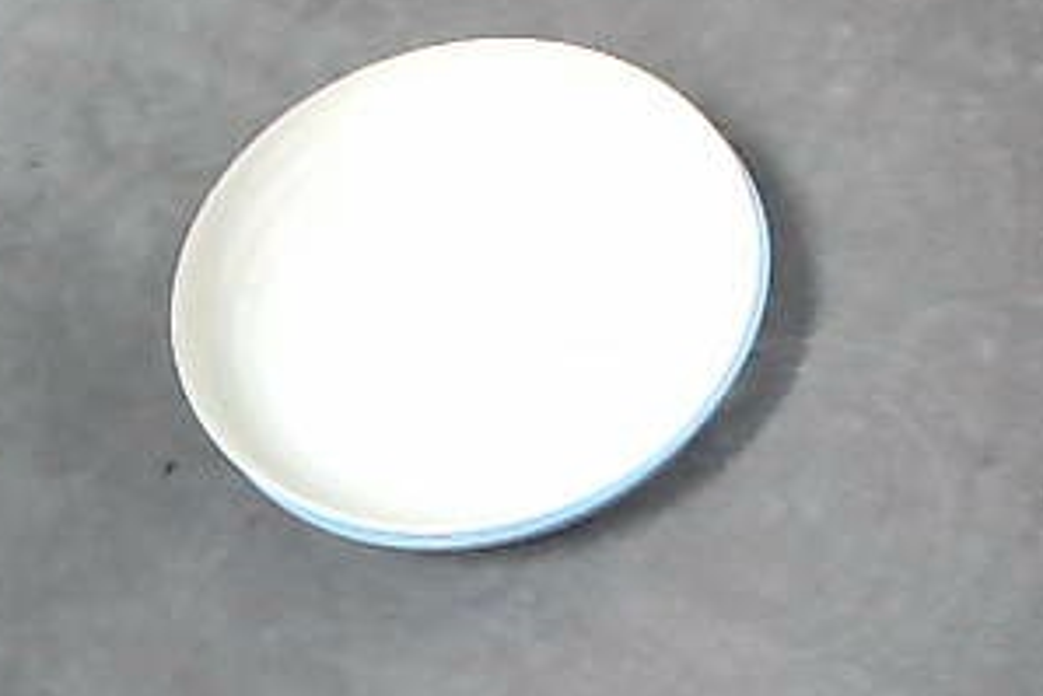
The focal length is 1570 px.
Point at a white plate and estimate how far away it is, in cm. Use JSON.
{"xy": [456, 281], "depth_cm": 55.7}
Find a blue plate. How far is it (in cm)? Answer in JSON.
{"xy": [736, 361], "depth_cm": 50.7}
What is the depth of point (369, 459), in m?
0.523
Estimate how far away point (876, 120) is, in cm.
56.2
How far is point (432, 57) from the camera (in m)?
0.593
